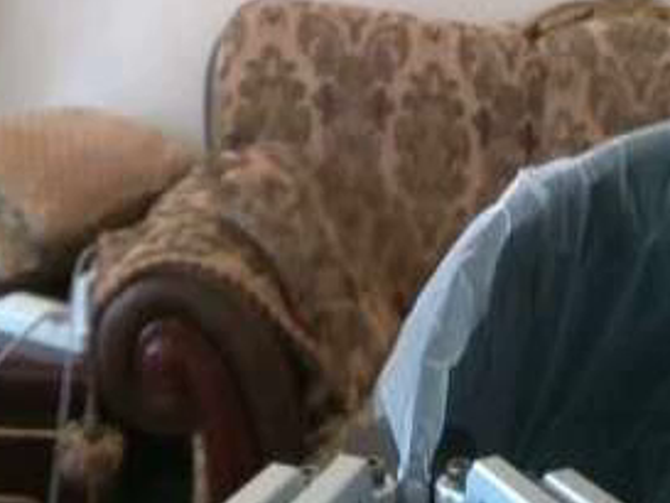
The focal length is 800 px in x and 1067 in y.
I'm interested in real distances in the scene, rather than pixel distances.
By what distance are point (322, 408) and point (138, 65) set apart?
3.381 feet

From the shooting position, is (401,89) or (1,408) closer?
(1,408)

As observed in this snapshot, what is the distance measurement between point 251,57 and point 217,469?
0.78 metres

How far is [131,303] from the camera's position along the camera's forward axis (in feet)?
4.08

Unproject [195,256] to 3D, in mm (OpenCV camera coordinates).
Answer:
(-221, 3, 1276)

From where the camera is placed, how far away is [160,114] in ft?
6.89

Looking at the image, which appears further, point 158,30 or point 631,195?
point 158,30

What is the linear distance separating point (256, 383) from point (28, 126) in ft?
2.59

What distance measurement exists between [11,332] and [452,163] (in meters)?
0.97

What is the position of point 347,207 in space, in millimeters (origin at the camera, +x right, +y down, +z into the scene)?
(29, -79, 1814)

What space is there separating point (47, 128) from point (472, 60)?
3.137 ft

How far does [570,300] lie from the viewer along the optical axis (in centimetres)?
23.6

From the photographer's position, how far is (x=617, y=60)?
73.87 inches

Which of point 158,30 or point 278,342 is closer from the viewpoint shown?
point 278,342

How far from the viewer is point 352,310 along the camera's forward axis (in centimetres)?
144.5

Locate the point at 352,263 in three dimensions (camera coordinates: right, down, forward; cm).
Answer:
(3.3, 1.4, 150.7)

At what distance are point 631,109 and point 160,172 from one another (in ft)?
3.54

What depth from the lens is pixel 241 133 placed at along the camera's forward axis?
5.863 ft

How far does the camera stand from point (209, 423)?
4.183 feet

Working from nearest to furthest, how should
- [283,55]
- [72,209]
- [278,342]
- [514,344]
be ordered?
[514,344] → [278,342] → [72,209] → [283,55]

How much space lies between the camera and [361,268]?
1548 millimetres

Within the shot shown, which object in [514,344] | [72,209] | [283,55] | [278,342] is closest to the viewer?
[514,344]

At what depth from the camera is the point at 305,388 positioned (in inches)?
53.55
